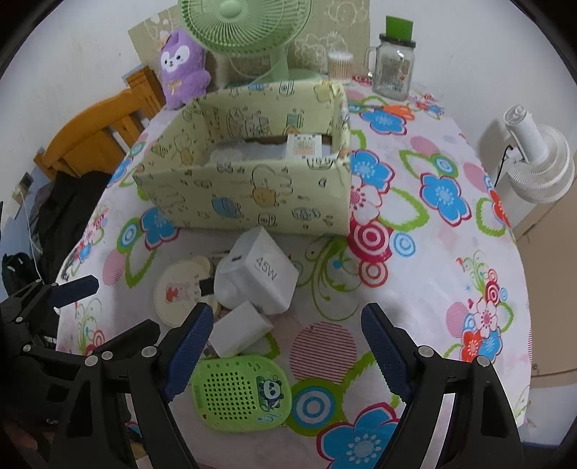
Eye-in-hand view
closest between the point at 435,196 and the point at 111,188:
The point at 435,196.
the point at 251,179 range from camera:
15.3 cm.
estimated depth of the point at 327,95:
21.2 cm.
the point at 271,73 compared to the point at 261,409, nearer:
The point at 261,409.
distance the point at 435,196 to the point at 111,188:
54.8 cm.
the point at 272,107 z-depth:
23.5 cm.
the point at 261,409 to the point at 251,179 straight line:
18.6 cm.
